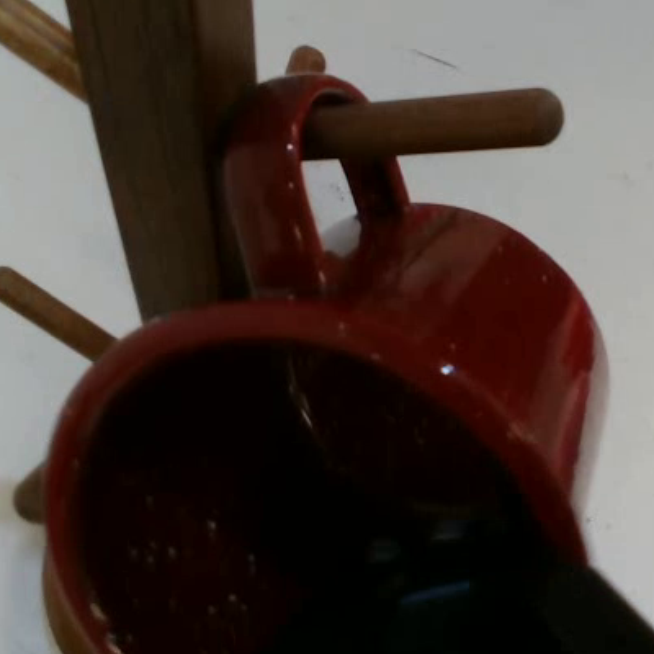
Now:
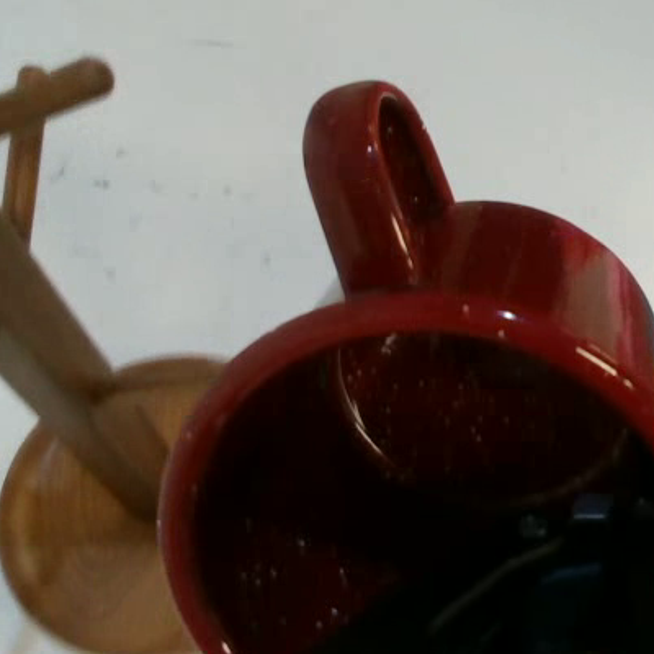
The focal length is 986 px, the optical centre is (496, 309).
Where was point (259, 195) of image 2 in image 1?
hidden
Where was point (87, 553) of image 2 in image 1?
hidden
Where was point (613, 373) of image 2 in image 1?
moved
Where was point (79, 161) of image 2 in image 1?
hidden
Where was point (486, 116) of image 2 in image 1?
out of view
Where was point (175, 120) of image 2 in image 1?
hidden
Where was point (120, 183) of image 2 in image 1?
hidden
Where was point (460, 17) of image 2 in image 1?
out of view
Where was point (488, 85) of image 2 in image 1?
out of view
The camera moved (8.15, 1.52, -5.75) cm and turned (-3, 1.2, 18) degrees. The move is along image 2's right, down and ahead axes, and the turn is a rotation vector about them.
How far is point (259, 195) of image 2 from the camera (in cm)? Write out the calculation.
Same point in image 1: hidden, so can't triangulate
Depth by eye ≈ 56.4 cm
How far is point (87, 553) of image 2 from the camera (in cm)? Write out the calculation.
Same point in image 1: hidden, so can't triangulate
Depth by eye ≈ 44.2 cm
